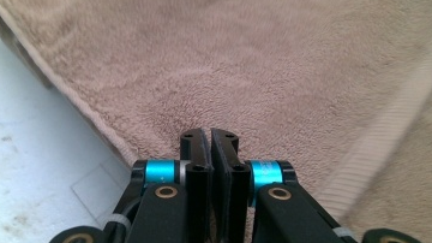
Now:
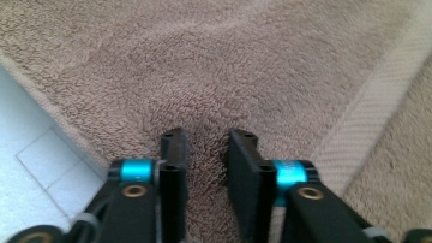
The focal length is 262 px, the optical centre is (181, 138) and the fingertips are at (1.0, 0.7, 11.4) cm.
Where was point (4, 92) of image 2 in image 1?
[61, 129]
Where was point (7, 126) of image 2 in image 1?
[64, 161]
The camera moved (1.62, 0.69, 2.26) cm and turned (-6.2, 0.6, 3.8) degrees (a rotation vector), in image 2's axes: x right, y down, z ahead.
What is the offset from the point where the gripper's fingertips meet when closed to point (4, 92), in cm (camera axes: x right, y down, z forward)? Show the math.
Match in image 1: (61, 129)
Lens distortion: small
Without the rotation = (61, 129) rotated by (6.2, -0.6, -3.8) degrees = (55, 109)
Parallax in x = 55 - 4 = 51 px
Pixels from centre = 55 - 181 = -126 px
Depth = (focal length * move right - pixels from centre * move ahead) / parallax = (262 * 1.62 - (-126) * 2.26) / 51 = (424.44 - (-284.76)) / 51 = 709.2 / 51 = 13.9 cm
Right of the camera = (x - centre x) * depth / focal length = (4 - 181) * 13.9 / 262 = -9.4 cm
Down from the camera = (y - centre y) * depth / focal length = (92 - 138) * 13.9 / 262 = -2.4 cm
From the fingertips = (right, down, depth) - fingertips = (-9.4, -2.4, 13.9) - (1.0, 0.7, 11.4) = (-10.4, -3.1, 2.5) cm
Between the fingers? no
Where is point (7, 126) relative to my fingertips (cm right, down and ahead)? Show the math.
Match in image 1: (64, 161)
Lens distortion: small
Without the rotation = (64, 161) rotated by (6.2, -0.6, -3.8) degrees = (62, 140)
Parallax in x = 62 - 7 = 55 px
Pixels from centre = 62 - 181 = -119 px
Depth = (focal length * move right - pixels from centre * move ahead) / parallax = (262 * 1.62 - (-119) * 2.26) / 55 = (424.44 - (-268.94)) / 55 = 693.38 / 55 = 12.6 cm
Right of the camera = (x - centre x) * depth / focal length = (7 - 181) * 12.6 / 262 = -8.4 cm
Down from the camera = (y - centre y) * depth / focal length = (126 - 138) * 12.6 / 262 = -0.6 cm
From the fingertips = (right, down, depth) - fingertips = (-8.4, -0.6, 12.6) - (1.0, 0.7, 11.4) = (-9.4, -1.3, 1.2) cm
Between the fingers? no
